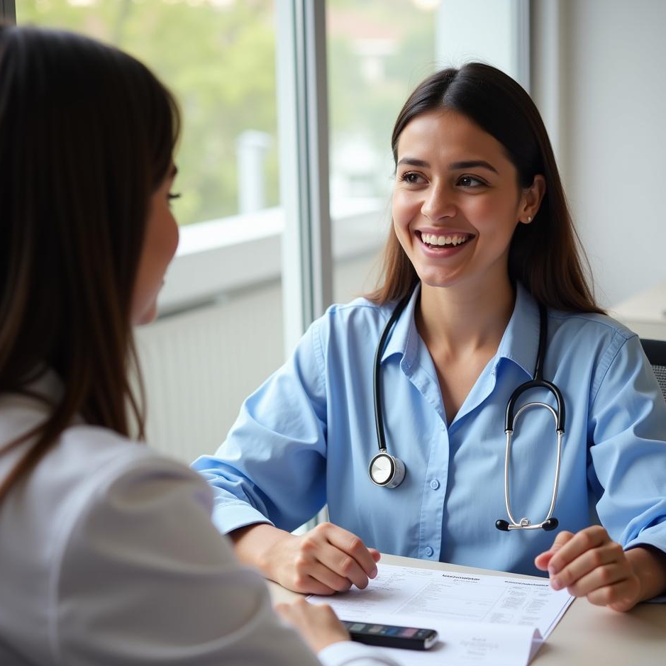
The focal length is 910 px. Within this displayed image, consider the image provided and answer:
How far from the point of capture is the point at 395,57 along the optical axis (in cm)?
670

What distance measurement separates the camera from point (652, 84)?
3.08 metres

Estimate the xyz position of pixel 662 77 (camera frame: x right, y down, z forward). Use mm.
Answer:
(1113, -862, 3059)

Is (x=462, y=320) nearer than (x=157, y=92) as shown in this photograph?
No

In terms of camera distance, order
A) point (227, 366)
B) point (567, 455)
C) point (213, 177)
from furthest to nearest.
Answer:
point (213, 177), point (227, 366), point (567, 455)

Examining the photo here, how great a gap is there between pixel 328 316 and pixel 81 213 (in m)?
0.97

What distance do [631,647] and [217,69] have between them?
4485 millimetres

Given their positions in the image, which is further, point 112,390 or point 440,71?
point 440,71

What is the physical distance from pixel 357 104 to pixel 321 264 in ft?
15.3

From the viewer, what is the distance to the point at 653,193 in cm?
314

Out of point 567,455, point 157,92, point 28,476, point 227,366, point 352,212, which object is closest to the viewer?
point 28,476

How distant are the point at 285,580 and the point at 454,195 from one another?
2.30ft

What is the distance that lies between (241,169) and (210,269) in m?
1.94

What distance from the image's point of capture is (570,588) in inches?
43.5

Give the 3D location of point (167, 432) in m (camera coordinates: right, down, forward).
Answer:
(-0.55, 0.33, 3.01)

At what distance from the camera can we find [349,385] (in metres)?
1.54

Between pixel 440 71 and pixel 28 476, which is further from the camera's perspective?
pixel 440 71

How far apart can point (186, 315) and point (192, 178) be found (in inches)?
109

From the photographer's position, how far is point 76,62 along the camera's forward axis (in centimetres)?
68

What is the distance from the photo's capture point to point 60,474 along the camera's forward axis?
0.61 meters

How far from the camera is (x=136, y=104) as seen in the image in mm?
700

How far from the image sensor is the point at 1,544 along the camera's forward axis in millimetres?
593

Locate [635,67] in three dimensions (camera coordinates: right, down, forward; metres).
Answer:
(1.03, -0.91, 3.10)
